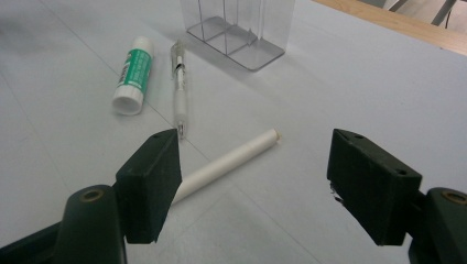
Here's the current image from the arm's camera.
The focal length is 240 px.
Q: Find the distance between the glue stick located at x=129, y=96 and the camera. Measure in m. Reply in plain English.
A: Measured from the camera, the glue stick located at x=129, y=96 is 0.207 m away.
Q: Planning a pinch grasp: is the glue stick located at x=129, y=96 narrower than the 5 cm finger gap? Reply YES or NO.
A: YES
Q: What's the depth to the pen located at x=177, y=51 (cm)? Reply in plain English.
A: The depth of the pen located at x=177, y=51 is 27.1 cm.
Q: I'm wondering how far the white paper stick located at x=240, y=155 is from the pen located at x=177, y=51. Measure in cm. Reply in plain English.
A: The Euclidean distance from the pen located at x=177, y=51 to the white paper stick located at x=240, y=155 measures 15.6 cm.
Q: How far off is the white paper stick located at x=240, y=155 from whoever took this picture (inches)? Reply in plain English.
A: The estimated depth of the white paper stick located at x=240, y=155 from the camera is 7.2 in.
